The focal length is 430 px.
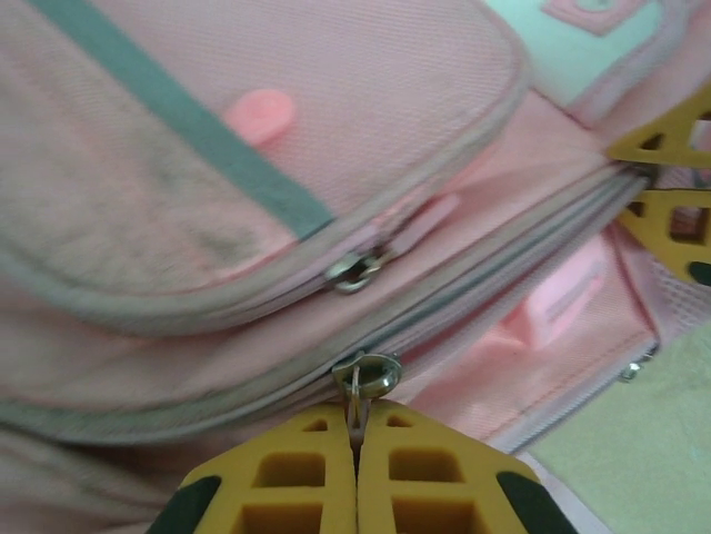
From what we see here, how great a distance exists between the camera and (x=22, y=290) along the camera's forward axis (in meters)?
0.082

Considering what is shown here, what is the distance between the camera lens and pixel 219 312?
81mm

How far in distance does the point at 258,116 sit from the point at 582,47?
0.125 metres

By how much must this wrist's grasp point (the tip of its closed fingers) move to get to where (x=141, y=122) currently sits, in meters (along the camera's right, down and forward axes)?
(-0.047, -0.065, 0.000)

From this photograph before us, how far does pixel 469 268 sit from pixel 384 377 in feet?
0.104

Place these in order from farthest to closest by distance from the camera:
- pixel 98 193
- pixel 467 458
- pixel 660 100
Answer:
pixel 660 100, pixel 98 193, pixel 467 458

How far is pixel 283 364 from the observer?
83 millimetres

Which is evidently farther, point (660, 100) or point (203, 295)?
point (660, 100)

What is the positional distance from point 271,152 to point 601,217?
9.1 cm

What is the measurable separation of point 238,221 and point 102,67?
0.049 meters

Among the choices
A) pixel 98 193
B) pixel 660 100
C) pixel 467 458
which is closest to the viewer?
pixel 467 458

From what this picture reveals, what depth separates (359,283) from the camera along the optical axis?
88 mm

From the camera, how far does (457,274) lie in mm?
94

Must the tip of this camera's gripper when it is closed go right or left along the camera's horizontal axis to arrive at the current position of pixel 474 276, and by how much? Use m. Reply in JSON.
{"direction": "right", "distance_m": 0.027}

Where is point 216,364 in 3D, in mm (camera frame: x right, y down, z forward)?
(-26, 20, 85)

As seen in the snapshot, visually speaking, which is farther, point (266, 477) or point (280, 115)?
point (280, 115)

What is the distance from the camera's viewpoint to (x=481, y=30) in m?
0.122

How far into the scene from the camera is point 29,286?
0.080 meters

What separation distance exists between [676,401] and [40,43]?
0.303 metres

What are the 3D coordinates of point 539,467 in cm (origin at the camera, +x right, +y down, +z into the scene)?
(9.0, 9.8, 20.6)

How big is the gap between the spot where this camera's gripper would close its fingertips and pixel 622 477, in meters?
0.194

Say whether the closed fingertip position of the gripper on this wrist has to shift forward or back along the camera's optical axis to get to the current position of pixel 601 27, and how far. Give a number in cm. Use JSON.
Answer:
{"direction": "forward", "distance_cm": 6.1}

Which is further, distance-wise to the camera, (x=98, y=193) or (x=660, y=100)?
(x=660, y=100)

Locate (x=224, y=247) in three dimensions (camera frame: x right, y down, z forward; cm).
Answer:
(-2.5, -0.3, 8.6)

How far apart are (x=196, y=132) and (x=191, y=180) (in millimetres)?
11

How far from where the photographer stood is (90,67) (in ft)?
0.318

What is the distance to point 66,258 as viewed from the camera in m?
0.083
